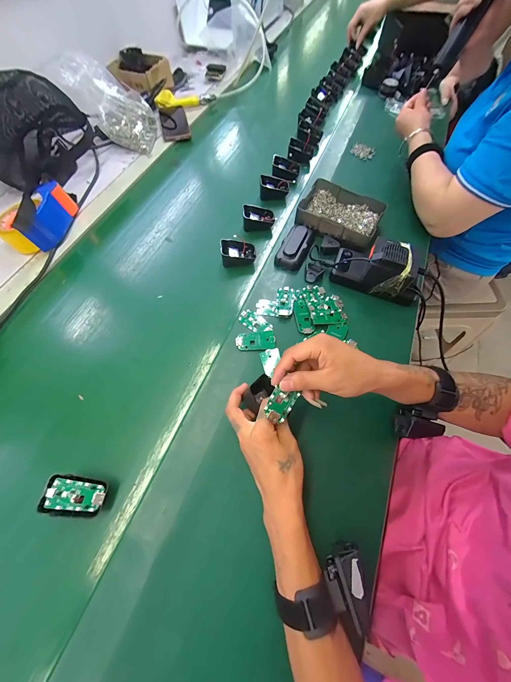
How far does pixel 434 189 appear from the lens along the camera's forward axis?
1.654 ft

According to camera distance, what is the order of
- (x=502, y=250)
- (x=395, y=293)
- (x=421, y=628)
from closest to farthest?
(x=421, y=628), (x=395, y=293), (x=502, y=250)

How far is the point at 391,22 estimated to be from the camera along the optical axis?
834 millimetres

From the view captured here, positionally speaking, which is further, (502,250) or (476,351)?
(476,351)

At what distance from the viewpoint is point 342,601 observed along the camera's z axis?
259mm

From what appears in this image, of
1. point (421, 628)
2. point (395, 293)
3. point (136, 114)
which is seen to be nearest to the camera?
point (421, 628)

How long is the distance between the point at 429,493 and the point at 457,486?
0.139 feet

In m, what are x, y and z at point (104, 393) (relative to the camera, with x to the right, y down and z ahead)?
(-0.368, 0.126, 0.623)

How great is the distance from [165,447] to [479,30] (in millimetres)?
1009

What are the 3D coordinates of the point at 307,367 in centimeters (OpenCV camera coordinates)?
(6.8, 3.5, 33.8)

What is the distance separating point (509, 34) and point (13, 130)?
4.825 ft

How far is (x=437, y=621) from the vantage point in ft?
0.997

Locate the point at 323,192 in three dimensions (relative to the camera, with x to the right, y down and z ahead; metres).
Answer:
(0.148, -0.326, 0.563)

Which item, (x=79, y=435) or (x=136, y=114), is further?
(x=136, y=114)

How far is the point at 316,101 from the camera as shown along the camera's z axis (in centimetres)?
76.4

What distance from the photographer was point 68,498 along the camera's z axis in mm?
318

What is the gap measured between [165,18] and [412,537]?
63.47 inches

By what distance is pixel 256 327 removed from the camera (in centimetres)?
44.2

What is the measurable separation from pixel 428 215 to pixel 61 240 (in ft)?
2.553

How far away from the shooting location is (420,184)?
20.59 inches

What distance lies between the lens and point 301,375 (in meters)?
0.306

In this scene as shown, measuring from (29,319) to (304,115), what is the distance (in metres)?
0.865
